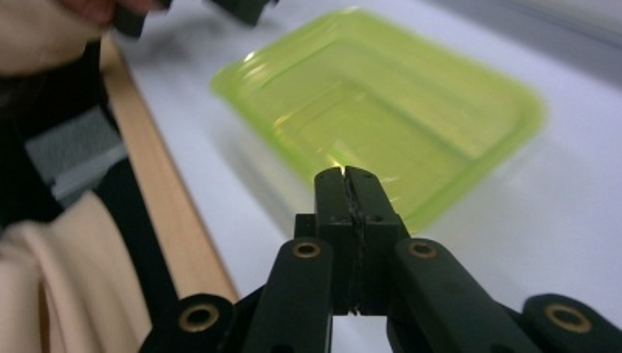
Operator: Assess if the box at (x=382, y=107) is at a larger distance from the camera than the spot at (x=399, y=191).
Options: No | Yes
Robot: Yes
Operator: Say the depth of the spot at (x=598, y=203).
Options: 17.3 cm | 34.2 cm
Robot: 17.3 cm
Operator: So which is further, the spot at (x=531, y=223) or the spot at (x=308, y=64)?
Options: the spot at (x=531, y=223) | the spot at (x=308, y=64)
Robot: the spot at (x=308, y=64)
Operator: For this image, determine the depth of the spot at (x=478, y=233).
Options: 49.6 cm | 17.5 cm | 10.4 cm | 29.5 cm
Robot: 17.5 cm
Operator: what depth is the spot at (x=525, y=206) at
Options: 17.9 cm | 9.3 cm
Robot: 17.9 cm
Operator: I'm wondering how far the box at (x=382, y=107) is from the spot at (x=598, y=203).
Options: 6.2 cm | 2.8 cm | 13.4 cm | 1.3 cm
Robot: 13.4 cm
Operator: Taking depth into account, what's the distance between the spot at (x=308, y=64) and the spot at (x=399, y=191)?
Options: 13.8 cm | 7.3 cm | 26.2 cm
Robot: 13.8 cm
